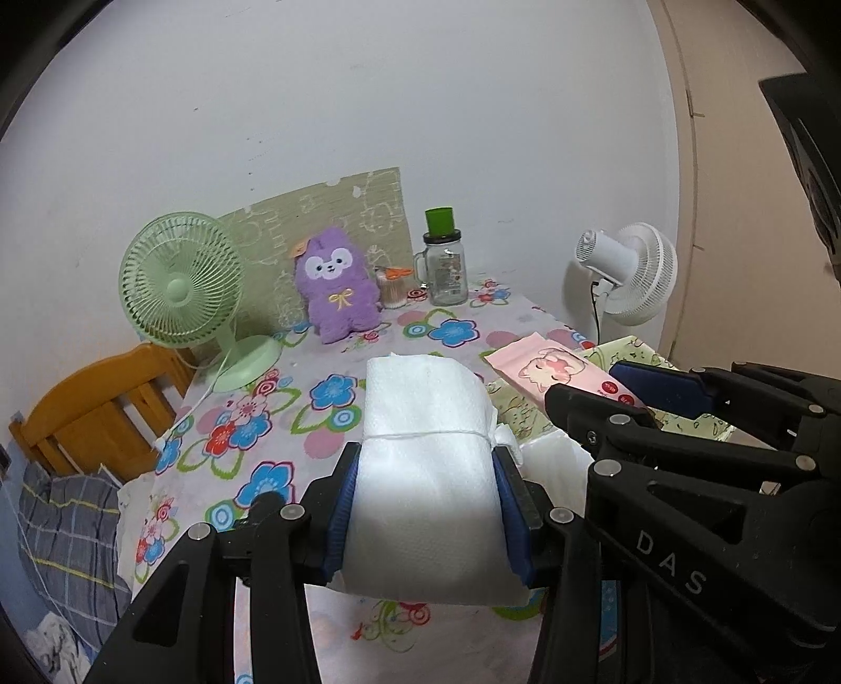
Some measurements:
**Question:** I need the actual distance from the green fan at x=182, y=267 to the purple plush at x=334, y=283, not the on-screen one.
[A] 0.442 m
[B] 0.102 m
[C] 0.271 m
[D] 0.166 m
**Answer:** C

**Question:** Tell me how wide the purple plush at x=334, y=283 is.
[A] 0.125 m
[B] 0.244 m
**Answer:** A

